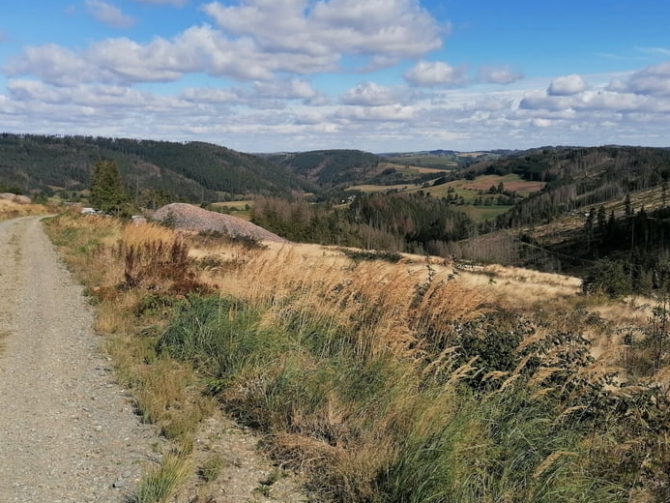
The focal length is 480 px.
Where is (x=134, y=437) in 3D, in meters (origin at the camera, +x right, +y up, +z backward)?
(-1.96, -1.83, -4.93)

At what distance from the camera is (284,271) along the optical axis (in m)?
8.46

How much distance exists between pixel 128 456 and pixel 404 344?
10.2ft

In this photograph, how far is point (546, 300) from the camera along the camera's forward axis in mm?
20407

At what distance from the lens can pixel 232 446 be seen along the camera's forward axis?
189 inches

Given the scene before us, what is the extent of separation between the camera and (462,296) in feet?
21.8

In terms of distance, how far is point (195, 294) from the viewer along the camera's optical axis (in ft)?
32.1

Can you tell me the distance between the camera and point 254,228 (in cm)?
4395

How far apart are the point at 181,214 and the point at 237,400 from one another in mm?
35240

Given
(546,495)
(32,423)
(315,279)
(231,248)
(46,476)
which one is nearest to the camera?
(546,495)

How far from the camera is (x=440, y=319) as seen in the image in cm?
650

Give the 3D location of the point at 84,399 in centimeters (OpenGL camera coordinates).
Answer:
(-288, -171, -580)

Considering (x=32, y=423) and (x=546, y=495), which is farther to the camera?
(x=32, y=423)

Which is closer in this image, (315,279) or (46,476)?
(46,476)

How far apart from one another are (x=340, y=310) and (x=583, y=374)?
3.53 meters

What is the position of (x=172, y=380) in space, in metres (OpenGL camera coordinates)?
(-1.94, -1.55, -5.97)

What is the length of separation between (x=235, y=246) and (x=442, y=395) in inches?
731

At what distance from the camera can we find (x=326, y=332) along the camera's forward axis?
23.2 ft

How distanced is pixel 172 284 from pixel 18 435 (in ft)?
18.5

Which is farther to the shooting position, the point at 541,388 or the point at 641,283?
the point at 641,283

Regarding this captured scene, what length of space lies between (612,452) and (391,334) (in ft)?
8.96

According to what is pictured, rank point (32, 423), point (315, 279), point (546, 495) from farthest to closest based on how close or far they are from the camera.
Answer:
point (315, 279) → point (32, 423) → point (546, 495)

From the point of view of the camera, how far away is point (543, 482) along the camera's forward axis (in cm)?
353
